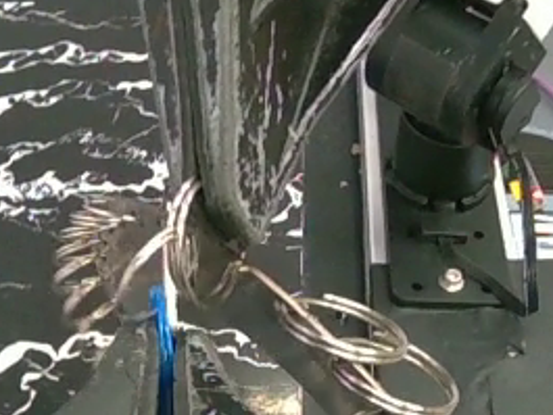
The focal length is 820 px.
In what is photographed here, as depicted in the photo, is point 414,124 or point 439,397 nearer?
point 439,397

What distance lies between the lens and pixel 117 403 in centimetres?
10.1

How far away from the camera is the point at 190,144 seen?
133 mm

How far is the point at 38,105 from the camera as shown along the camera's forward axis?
607 mm

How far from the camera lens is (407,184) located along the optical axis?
525 mm

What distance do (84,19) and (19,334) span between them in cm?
30.5

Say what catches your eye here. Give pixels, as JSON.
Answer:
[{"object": "keyring", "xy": [203, 238]}]

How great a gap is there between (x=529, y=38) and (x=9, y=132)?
1.186ft

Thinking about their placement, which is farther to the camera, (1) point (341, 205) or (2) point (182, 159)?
(1) point (341, 205)

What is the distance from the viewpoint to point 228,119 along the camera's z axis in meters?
0.13

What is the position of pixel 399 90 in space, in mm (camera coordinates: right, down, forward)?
(65, -63, 452)

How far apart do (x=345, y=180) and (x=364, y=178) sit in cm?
1.4

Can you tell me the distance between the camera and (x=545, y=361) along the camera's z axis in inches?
18.45

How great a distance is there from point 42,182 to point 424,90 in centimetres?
27.1

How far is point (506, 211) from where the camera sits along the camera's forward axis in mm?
537

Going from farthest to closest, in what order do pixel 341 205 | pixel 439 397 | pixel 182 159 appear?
1. pixel 341 205
2. pixel 439 397
3. pixel 182 159

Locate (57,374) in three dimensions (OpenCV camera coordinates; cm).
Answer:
(-12.8, 9.8, 46.1)

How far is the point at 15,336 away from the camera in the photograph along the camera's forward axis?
478 millimetres
